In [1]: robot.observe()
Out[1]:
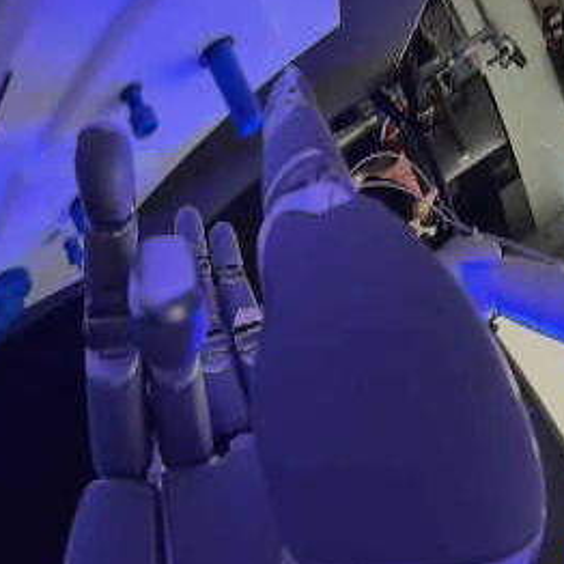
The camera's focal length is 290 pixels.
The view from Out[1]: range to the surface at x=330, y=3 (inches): 6.7
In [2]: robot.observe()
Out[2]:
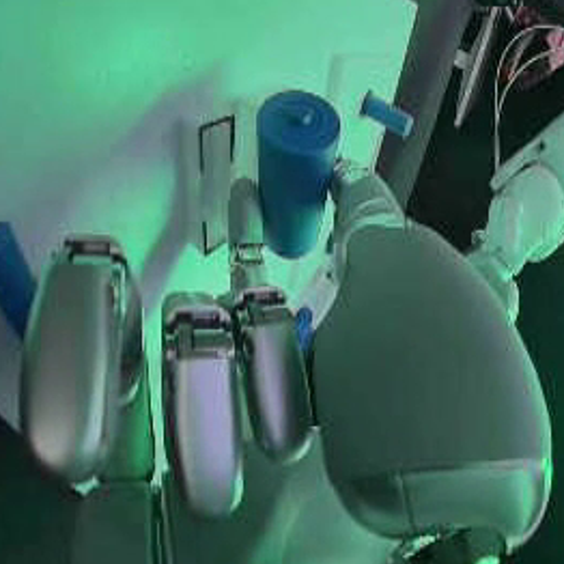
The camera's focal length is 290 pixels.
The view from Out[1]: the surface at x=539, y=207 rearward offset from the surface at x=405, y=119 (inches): 64.1
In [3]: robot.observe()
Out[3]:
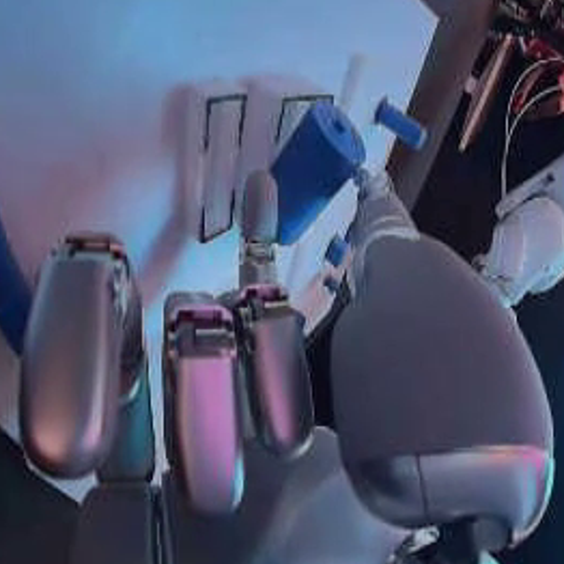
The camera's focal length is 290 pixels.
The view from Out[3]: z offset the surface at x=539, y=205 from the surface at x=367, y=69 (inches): 3.1
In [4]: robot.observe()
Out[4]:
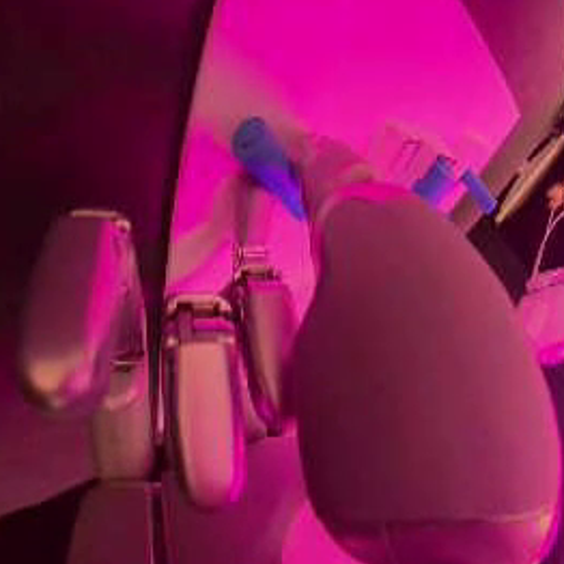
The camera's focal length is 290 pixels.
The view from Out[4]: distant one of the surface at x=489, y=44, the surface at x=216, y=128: surface at x=489, y=44
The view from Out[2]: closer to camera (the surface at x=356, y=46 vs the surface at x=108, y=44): surface at x=108, y=44
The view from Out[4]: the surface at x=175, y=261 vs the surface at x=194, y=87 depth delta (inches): 2.0
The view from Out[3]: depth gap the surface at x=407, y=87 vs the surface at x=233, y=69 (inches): 5.8
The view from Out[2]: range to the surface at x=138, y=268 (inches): 5.0
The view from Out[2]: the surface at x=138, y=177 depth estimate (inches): 4.2
